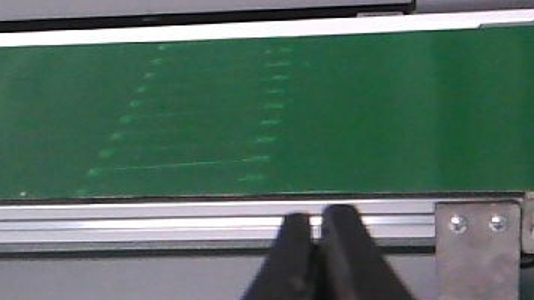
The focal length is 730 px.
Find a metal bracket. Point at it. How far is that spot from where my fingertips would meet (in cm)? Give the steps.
Where the fingertips would meet: at (327, 265), depth ≈ 11.7 cm
Metal bracket: at (476, 231), depth ≈ 29.2 cm
Ahead = object depth − fingertip depth = 29.2 − 11.7 = 17.5 cm
Right of the fingertips ≈ 6.0 cm
Down from the fingertips ≈ 3.4 cm
Straight-line distance = √(ahead² + right² + down²) = √(17.5² + 6.0² + 3.4²) = 18.8 cm
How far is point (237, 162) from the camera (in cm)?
32.2
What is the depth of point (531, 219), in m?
0.285
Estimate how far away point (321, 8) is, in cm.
61.2
